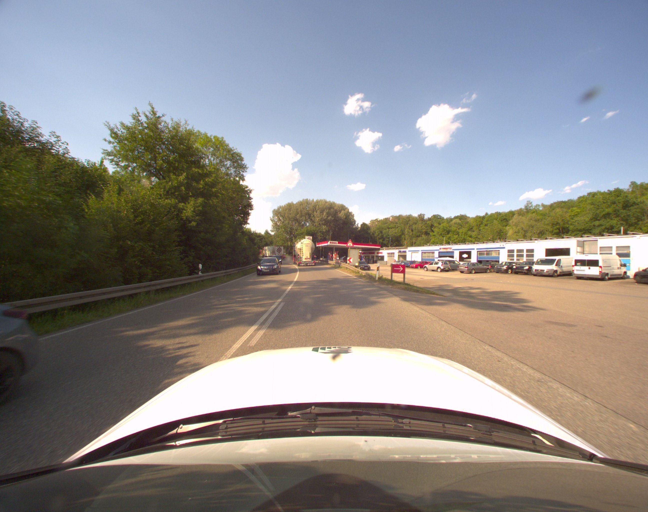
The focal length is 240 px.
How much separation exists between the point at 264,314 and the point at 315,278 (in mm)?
9737

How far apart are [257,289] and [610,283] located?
92.9 feet

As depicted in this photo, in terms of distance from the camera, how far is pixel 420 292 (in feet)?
38.3

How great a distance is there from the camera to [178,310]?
7.20m

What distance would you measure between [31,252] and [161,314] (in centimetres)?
396

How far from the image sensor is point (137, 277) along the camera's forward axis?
10293 mm

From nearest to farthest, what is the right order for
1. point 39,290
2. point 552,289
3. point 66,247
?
point 39,290
point 66,247
point 552,289

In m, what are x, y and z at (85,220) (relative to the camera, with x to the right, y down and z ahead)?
(-8.25, -1.15, 8.22)

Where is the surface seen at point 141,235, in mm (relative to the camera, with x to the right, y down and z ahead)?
(-8368, -862, 10836)

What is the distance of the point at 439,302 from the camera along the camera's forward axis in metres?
8.26

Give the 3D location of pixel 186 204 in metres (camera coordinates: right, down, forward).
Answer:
(-10.50, -3.63, 17.97)

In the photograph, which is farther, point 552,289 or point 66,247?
point 552,289

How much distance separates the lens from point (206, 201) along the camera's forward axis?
20.5m

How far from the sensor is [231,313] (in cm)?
664

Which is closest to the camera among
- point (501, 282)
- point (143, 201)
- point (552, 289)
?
point (143, 201)

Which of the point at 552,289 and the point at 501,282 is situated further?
the point at 501,282

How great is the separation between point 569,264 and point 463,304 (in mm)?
28631

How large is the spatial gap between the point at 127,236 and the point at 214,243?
10614 millimetres

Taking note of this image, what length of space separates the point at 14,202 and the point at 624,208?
98025 millimetres

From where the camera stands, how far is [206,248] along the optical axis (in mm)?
19110

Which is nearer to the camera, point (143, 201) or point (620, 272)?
point (143, 201)

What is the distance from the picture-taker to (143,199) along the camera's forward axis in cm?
1147

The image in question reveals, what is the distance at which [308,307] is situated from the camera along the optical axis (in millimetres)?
7150
